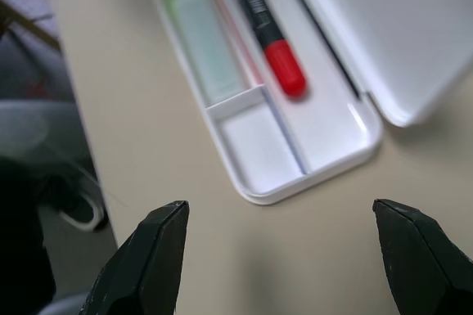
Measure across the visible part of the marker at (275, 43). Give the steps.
Physical span ≈ 1.4 cm
Edges: (264, 50), (285, 39)
Span in pixels = √((285 − 264)² + (50 − 39)²) = 24 px
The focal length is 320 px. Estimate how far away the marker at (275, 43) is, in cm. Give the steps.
Depth = focal length × physical span / span in pixels = 320 × 1.4 / 24 = 18.7 cm
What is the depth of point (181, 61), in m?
0.209
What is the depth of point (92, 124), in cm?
20.7
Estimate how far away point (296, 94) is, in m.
0.186
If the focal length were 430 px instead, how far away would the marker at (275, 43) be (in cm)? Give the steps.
Depth = focal length × physical span / span in pixels = 430 × 1.4 / 24 = 25.1 cm
